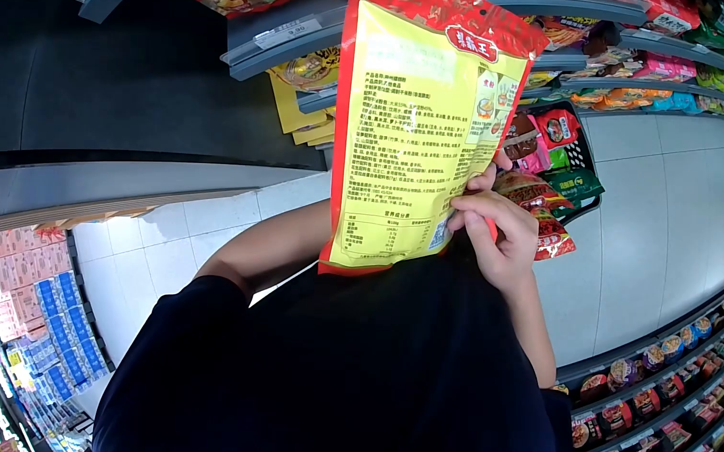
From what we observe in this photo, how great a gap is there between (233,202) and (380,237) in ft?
5.134

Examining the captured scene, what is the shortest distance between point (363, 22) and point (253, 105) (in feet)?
2.585

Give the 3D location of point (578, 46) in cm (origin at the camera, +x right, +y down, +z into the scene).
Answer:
(57.6, -47.9, 51.3)

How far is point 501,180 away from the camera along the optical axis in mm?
761

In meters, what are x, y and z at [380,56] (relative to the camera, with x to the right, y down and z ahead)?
(0.011, -0.104, 0.160)

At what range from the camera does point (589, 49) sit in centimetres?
49.6

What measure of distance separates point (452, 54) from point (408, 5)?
46 millimetres

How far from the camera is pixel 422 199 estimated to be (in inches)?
8.95

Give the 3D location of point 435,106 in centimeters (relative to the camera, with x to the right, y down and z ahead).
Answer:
(5.0, -8.2, 18.5)

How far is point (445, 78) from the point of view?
0.176 meters

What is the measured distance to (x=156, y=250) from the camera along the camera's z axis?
5.813 ft

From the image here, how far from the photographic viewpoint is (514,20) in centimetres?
18.2

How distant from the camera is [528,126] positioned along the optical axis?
64.5 centimetres

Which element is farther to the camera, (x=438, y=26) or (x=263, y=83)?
(x=263, y=83)

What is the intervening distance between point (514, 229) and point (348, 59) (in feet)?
0.638

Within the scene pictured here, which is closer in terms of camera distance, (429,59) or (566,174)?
(429,59)

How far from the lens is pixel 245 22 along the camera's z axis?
405 millimetres

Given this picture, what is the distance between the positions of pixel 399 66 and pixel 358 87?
0.030 m

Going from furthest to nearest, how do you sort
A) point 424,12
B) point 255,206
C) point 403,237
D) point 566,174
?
point 255,206 > point 566,174 > point 403,237 > point 424,12

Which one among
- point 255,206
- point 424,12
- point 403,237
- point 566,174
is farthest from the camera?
point 255,206

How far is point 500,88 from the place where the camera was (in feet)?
0.670

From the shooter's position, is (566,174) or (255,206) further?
(255,206)

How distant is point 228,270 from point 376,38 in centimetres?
26.6
